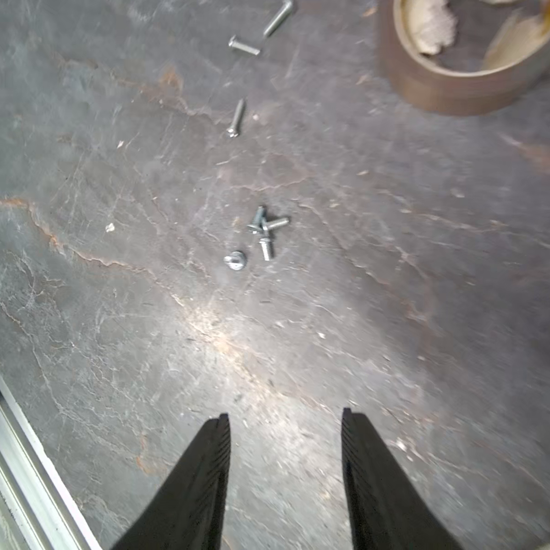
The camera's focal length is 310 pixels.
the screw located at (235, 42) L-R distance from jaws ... Left by 3.6 centimeters.
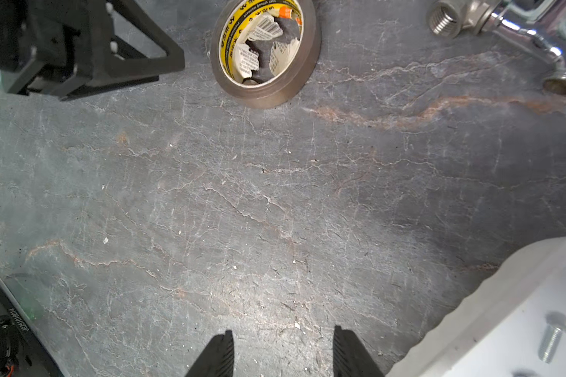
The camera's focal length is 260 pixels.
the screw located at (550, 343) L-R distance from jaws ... Right by 15.8 centimeters.
